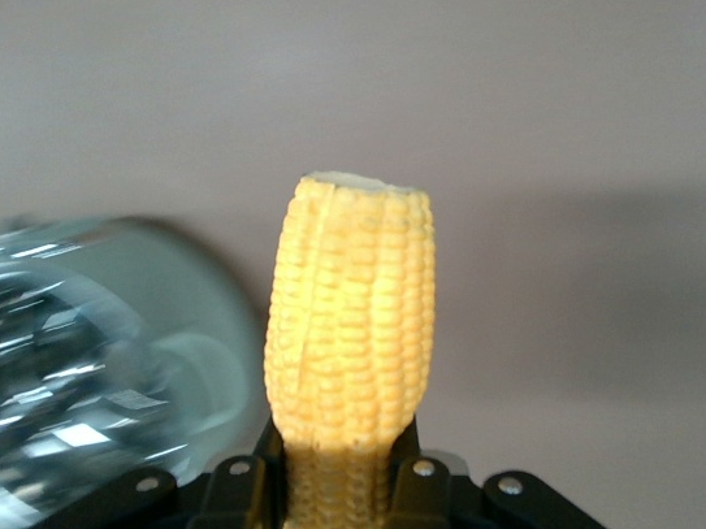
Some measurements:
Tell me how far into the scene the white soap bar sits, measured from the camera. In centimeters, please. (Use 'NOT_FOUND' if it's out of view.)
NOT_FOUND
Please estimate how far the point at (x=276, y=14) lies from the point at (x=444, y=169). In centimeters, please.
18.3
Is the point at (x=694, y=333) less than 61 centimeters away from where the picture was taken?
yes
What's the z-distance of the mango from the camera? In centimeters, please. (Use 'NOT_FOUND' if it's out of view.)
NOT_FOUND
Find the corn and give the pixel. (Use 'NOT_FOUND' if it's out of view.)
(x=350, y=324)
